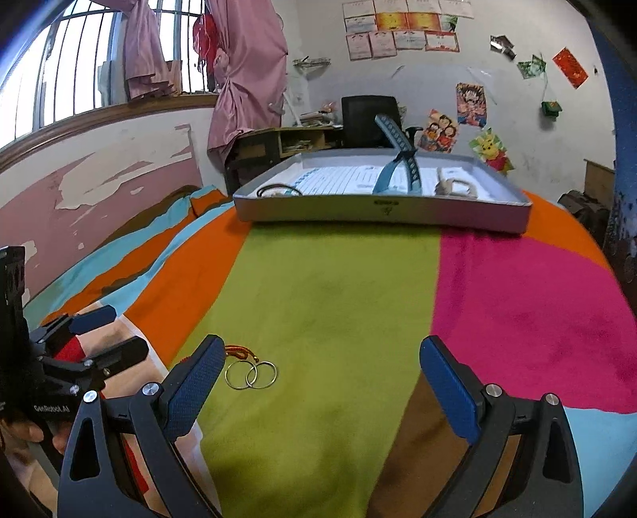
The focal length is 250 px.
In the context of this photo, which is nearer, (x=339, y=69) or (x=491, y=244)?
(x=491, y=244)

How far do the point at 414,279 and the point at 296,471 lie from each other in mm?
181

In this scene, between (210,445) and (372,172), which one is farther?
(372,172)

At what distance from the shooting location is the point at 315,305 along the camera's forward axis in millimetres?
217

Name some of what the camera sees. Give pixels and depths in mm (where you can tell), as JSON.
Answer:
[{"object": "blue watch strap", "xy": [398, 159]}, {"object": "dark bangle", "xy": [279, 190]}, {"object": "rings", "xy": [251, 375]}, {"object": "desk", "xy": [279, 148], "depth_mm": 1024}, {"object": "shallow grey tray", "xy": [382, 209], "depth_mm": 224}]

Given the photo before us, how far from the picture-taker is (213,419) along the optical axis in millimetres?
156

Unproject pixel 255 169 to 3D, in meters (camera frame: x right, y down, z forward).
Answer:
(-0.328, -0.505, 1.137)

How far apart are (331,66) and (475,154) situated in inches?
56.13

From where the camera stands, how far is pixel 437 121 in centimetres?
151.8

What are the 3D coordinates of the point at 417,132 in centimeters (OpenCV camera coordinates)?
(78.9, -110.1, 164.1)

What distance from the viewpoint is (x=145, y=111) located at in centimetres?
67.8

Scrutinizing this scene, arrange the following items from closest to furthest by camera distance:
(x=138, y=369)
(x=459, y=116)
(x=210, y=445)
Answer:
(x=210, y=445), (x=138, y=369), (x=459, y=116)

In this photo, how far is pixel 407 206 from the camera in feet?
0.700

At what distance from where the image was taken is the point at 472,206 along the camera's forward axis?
0.631ft

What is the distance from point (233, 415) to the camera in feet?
0.528

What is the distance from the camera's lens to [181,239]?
41.7 centimetres

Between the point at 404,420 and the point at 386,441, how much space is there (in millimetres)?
19

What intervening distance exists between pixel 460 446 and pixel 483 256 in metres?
0.163
